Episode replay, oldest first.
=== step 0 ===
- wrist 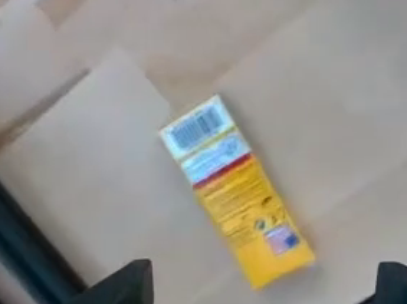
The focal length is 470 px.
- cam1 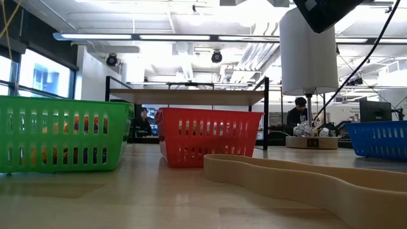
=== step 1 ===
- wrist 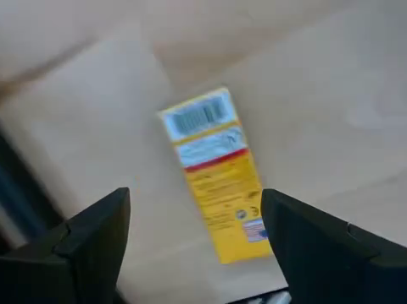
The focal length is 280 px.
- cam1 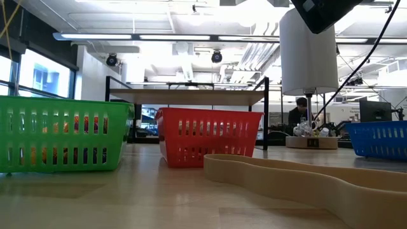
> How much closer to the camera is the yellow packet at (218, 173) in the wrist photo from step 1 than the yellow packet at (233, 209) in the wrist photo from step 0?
9.4cm
